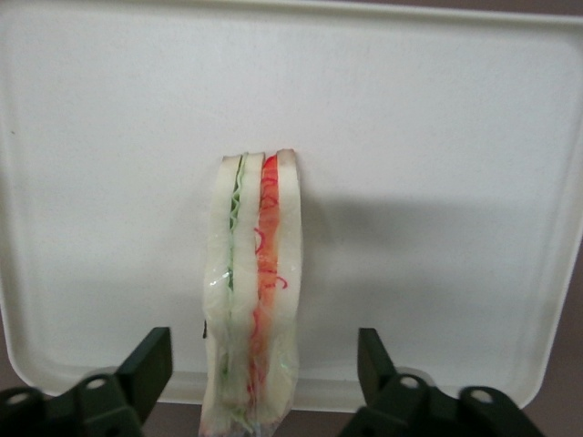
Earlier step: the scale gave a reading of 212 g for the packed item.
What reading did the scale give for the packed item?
The scale gave a reading of 212 g.
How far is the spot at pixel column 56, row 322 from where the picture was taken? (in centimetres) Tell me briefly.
The depth is 25.2 cm.
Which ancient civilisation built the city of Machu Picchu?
The Inca
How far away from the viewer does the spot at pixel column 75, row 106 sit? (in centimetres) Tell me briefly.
Looks like 21.5 cm.
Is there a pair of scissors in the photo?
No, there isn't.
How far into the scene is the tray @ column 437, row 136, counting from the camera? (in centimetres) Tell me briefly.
Roughly 21.7 cm from the viewpoint.
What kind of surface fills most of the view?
Most of the view is filled by a plain white tray with rounded corners and a raised rim.
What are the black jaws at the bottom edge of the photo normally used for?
They are normally used for gripping and picking up objects.
